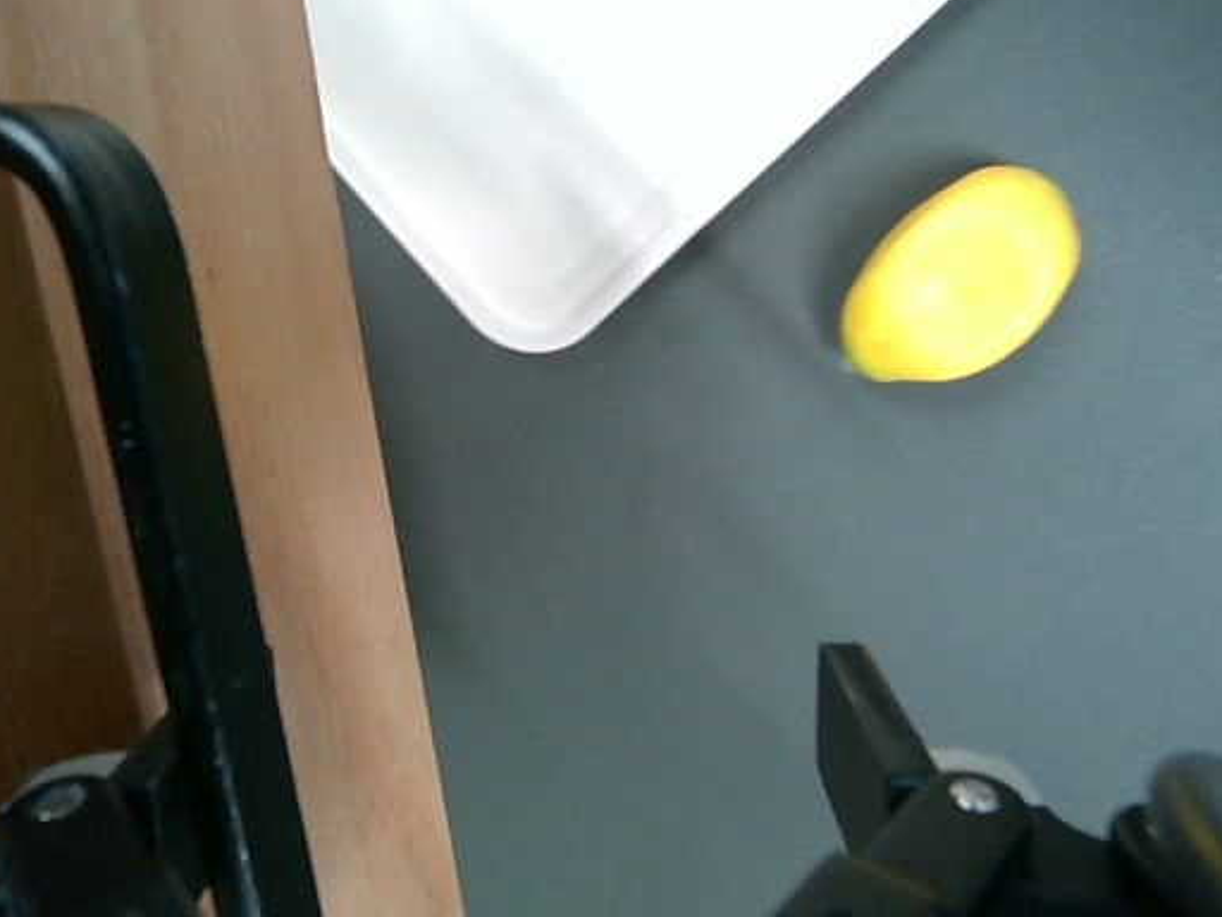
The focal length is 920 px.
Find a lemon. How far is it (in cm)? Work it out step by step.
Position in the image: (958, 285)
Edge pixels: (861, 372), (1062, 193)
Apparent span = sqrt((1062 - 861)^2 + (372 - 193)^2) = 269 px
Physical span ≈ 8.5 cm
Depth = focal length * physical span / apparent span = 920 * 8.5 / 269 = 29.1 cm
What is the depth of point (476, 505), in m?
0.405
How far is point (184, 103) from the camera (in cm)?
16.2
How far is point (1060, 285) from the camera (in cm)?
29.0
